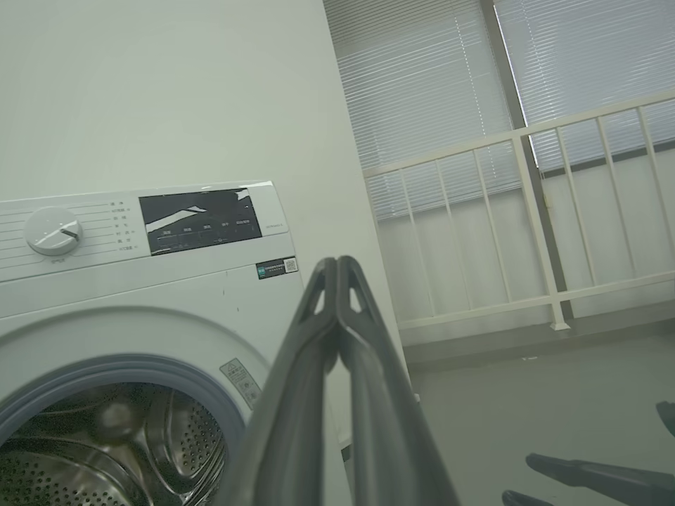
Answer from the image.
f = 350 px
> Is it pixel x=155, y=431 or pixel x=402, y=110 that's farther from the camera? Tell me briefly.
Between pixel x=155, y=431 and pixel x=402, y=110, the one lying at greater depth is pixel x=402, y=110.
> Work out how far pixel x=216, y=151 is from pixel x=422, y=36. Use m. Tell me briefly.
The distance from pixel x=216, y=151 to pixel x=422, y=36 is 1.52m.
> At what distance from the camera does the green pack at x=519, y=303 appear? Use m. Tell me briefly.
I can't find the green pack in this picture.
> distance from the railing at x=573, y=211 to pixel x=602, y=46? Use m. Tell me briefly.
The real-world distance between the railing at x=573, y=211 and pixel x=602, y=46 is approximately 0.86m.
